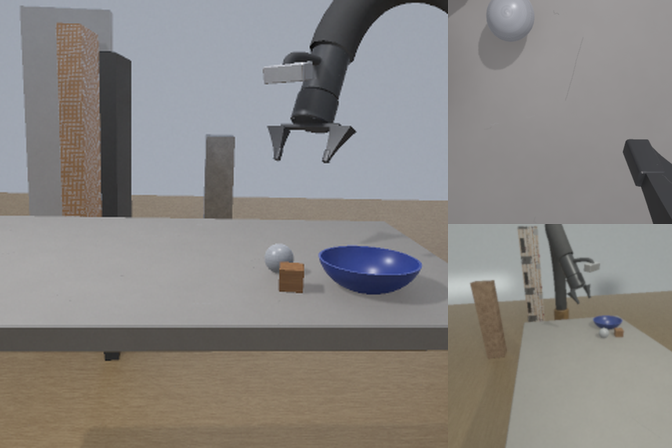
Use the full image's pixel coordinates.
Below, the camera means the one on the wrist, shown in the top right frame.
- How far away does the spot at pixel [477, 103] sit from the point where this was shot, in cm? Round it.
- Approximately 25 cm.
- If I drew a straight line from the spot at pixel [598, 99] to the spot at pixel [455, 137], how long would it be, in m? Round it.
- Approximately 0.14 m.
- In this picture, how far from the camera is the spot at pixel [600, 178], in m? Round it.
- Approximately 0.26 m.
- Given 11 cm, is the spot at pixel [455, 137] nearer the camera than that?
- No.
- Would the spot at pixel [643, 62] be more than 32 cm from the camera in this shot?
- No.
